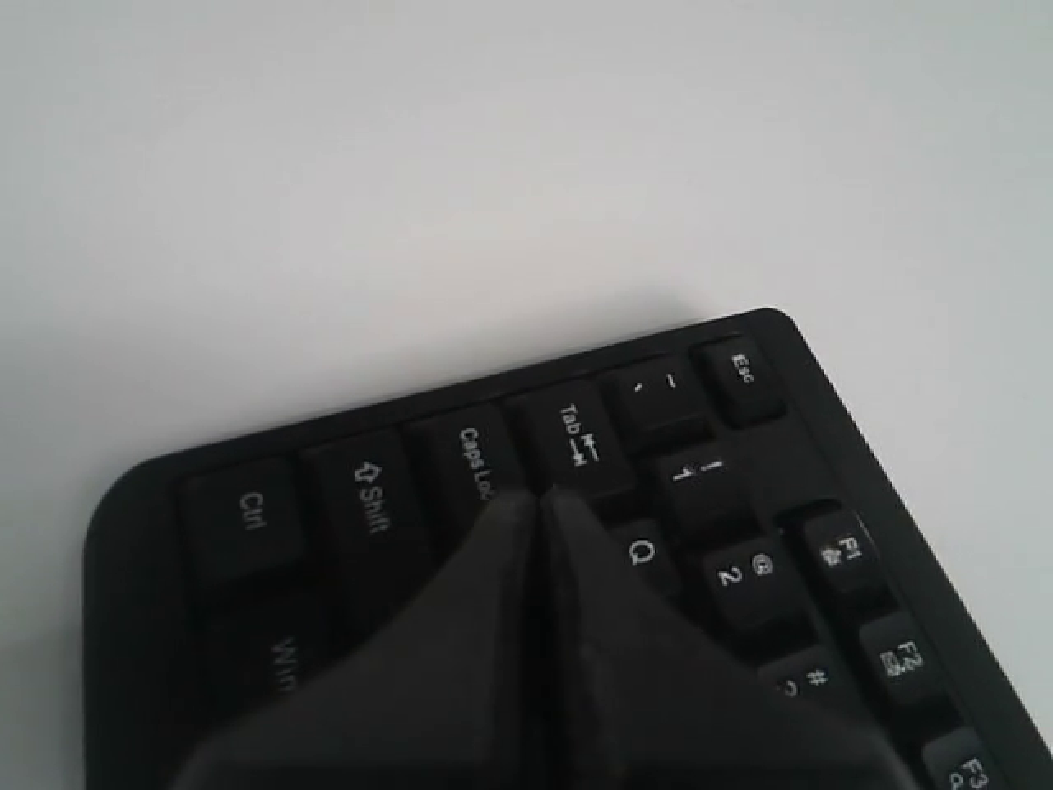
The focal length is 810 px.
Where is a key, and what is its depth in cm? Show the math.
Pixel: (242, 514)
Edges: (186, 537), (296, 510)
Span in the image = √((296 − 186)² + (537 − 510)²) = 113 px
Actual span ≈ 1.7 cm
Distance from the camera = focal length × actual span ÷ span in the image = 810 × 1.7 ÷ 113 = 12.2 cm
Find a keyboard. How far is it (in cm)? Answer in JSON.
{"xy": [247, 558], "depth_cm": 12.7}
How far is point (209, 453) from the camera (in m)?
0.14
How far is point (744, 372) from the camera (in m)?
0.16
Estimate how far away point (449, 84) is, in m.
0.21
